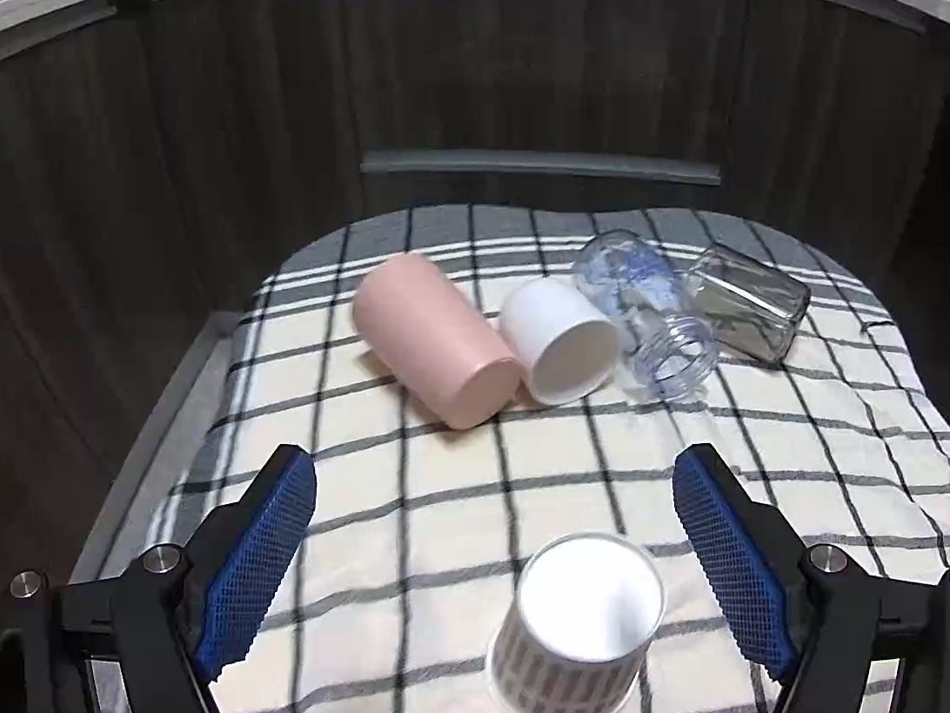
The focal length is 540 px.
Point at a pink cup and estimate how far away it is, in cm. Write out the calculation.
Position in the image: (415, 317)
Edges: (371, 271), (497, 411)
Span in pixels = sqrt((497 - 371)^2 + (411 - 271)^2) = 188 px
Physical span ≈ 11.9 cm
Distance = focal length * physical span / span in pixels = 540 * 11.9 / 188 = 34.2 cm
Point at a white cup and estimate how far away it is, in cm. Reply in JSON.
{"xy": [565, 344], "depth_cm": 31.8}
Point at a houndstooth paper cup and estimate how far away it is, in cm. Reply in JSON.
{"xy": [565, 655], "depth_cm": 14.1}
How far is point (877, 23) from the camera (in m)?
0.598
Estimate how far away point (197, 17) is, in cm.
65.8
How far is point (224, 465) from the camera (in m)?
0.297
